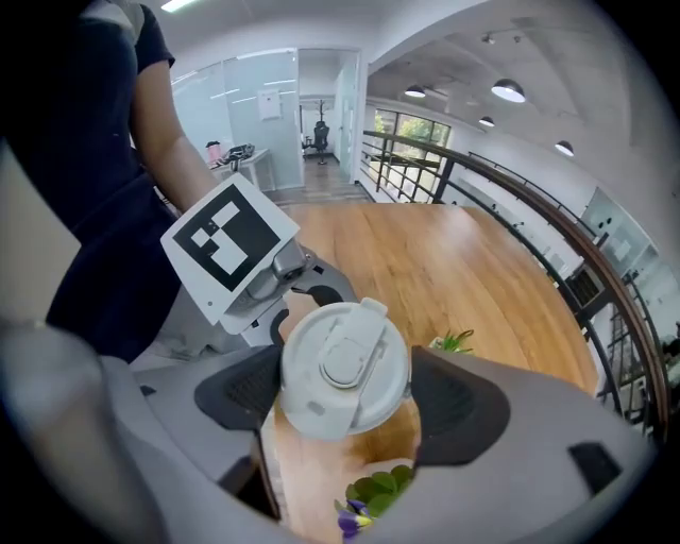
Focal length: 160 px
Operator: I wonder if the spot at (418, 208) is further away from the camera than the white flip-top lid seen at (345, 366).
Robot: Yes.
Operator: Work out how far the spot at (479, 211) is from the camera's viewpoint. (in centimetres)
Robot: 65.3
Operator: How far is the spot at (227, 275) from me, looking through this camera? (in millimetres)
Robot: 105
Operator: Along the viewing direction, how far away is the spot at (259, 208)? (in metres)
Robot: 0.113
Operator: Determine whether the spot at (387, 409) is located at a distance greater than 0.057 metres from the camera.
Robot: Yes.
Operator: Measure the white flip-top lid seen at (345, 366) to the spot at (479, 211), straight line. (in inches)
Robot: 37.8
